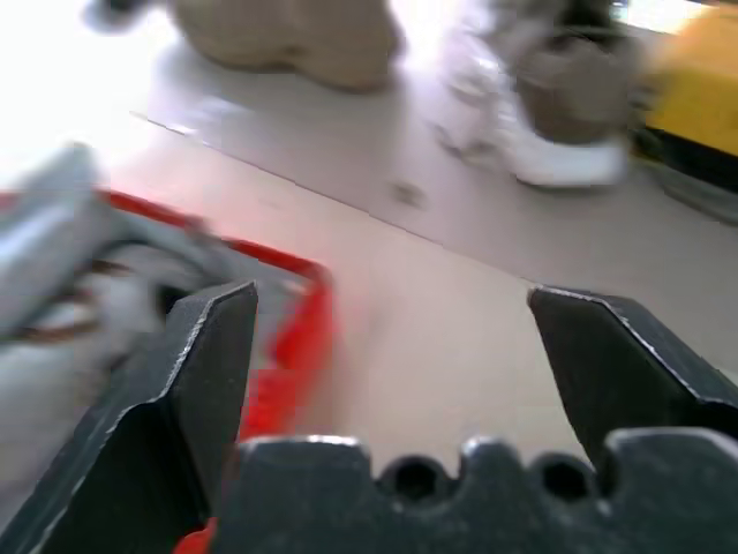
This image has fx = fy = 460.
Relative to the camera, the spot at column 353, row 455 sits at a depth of 5.6 centimetres.
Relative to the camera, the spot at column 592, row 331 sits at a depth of 7.9 centimetres.
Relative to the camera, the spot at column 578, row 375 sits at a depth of 8.3 centimetres.
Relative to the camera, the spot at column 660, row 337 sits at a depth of 6.8 centimetres.
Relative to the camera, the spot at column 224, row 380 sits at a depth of 7.6 centimetres.
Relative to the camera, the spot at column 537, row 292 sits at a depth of 10.1 centimetres.
